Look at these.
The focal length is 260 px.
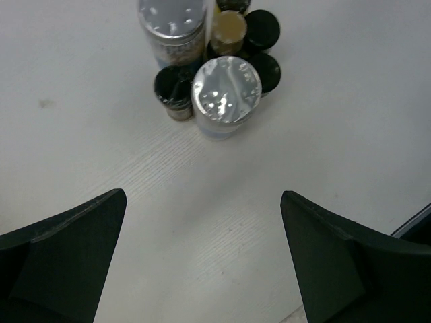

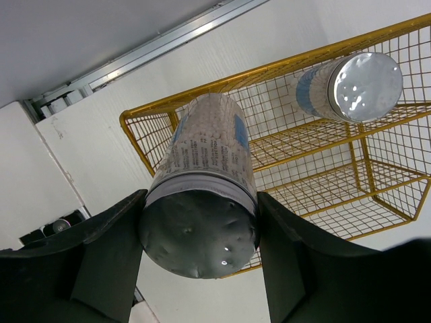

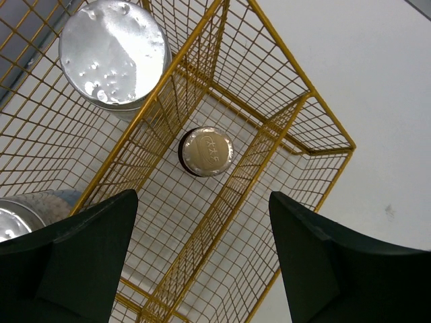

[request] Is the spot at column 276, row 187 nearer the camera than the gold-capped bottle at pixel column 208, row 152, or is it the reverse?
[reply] the gold-capped bottle at pixel column 208, row 152
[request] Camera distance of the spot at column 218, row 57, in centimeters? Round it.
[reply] 33 cm
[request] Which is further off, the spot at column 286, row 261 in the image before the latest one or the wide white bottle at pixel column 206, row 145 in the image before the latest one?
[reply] the wide white bottle at pixel column 206, row 145 in the image before the latest one
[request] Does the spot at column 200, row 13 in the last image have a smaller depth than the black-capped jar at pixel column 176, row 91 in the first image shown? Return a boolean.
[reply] false
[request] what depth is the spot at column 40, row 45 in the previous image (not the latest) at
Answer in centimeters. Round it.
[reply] 29 cm
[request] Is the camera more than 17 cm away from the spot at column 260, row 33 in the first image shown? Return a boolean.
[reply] true
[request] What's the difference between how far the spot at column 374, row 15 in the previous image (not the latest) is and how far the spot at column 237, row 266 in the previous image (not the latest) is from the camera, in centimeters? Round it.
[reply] 26 cm
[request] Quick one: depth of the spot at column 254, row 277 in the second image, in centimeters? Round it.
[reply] 47 cm
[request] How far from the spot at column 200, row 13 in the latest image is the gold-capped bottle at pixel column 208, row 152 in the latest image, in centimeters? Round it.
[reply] 27 cm
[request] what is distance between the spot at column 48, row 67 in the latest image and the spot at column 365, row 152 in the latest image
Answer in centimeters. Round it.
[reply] 42 cm
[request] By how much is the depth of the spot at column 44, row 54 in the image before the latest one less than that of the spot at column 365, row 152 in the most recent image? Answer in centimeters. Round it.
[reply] 5 cm
